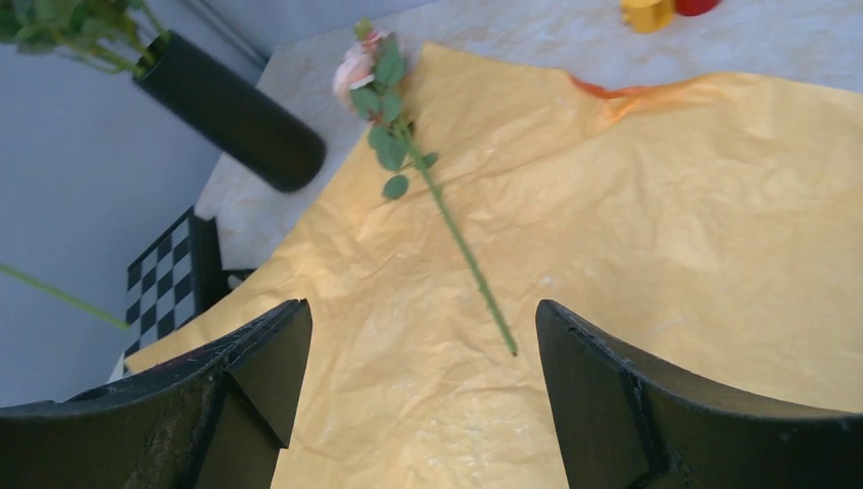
Tell the distance of the fingers tips to the green stem at column 414, row 153. [metres]
Answer:
Around 0.353 meters, I'd say.
Does the black vase at column 238, row 117 appear on the left or right relative to the tool tip?
Answer:
I'm going with left.
Would a 0.1 meters advance of the TCP along its approach vector fall short of the black vase at column 238, row 117?
Answer:
yep
